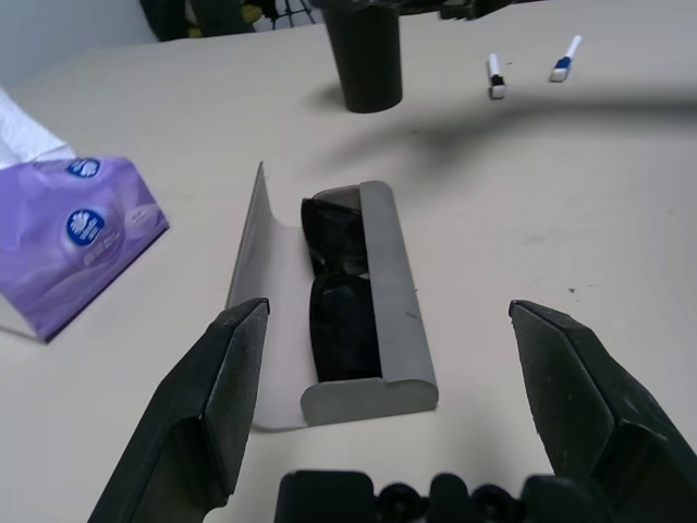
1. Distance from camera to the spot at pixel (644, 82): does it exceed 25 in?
No
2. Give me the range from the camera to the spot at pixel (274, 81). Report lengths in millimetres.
571 mm
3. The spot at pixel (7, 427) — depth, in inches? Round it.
9 in
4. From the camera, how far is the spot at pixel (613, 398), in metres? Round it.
0.08 m
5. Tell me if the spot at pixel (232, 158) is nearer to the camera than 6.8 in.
No
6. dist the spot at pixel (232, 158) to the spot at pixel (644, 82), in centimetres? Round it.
37 cm
